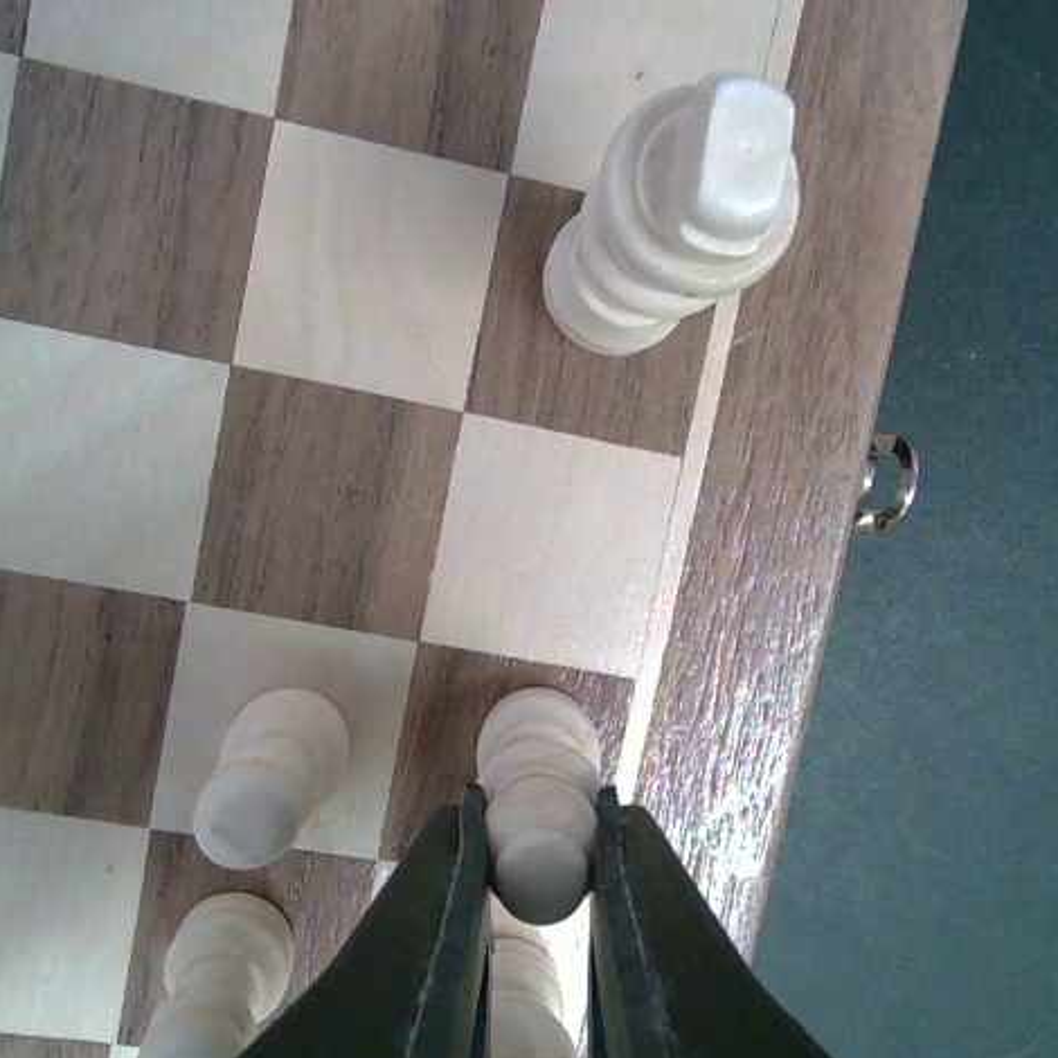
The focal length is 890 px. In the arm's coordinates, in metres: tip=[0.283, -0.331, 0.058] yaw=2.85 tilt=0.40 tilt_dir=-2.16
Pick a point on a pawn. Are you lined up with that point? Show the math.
Pawn: at (289, 743)
Where the gripper would land: (544, 851)
Gap right in the image ≈ -0.028 m
Gap up in the image ≈ 0.009 m
Image right, in the arm's axes = (cos(yaw), sin(yaw)) = (cos(2.85), sin(2.85)) = (-0.958, 0.287)
Image up, in the arm's axes = (-sin(yaw), cos(yaw)) = (-0.287, -0.958)
Move = gap right × image right + gap up × image up = -0.028 × (-0.958, 0.287) + 0.009 × (-0.287, -0.958) = (0.024, -0.017) m
Target = tip + move = (0.283, -0.331) + (0.024, -0.017) = (0.307, -0.348) m
Distance to move = √(0.024² + (-0.017)²) = 0.029 m
Lined up (within 0.02 m)? 0.029 ≥ 0.02, so no
